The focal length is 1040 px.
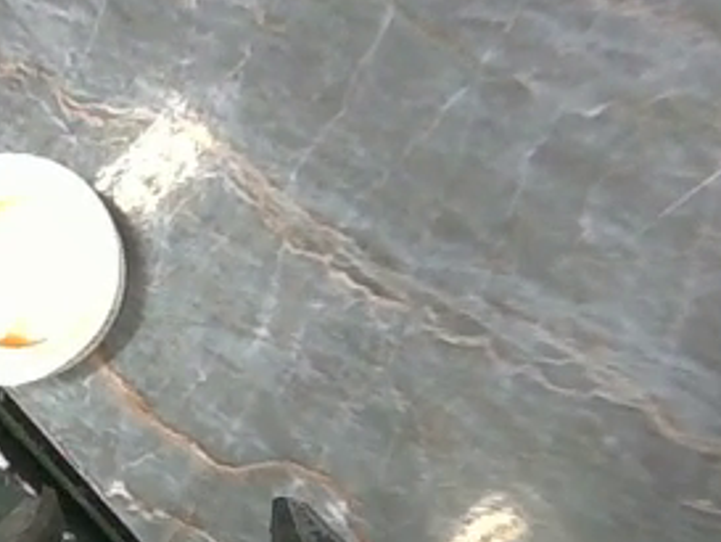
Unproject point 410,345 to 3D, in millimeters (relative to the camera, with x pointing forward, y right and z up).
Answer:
(187, 8, -13)

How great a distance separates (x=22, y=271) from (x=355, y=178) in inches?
2.46

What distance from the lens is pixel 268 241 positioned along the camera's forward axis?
18.8cm

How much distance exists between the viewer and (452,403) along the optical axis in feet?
0.610

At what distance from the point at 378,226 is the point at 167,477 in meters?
0.059

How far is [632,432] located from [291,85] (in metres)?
0.085

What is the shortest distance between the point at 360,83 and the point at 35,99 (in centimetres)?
6.0

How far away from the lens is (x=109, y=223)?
0.178 metres

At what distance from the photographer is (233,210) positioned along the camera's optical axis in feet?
0.617

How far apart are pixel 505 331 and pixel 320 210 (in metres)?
0.039

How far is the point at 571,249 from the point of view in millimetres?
189

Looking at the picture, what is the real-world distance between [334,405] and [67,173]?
62 millimetres

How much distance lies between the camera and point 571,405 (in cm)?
18.6

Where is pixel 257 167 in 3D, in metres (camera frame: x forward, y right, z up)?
(0.189, -0.019, 0.018)

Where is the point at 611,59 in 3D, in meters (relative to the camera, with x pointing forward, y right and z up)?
(0.191, 0.042, 0.036)

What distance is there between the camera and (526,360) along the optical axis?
0.187m

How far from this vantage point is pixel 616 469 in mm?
186

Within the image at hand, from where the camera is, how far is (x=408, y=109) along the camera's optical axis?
19.0 cm
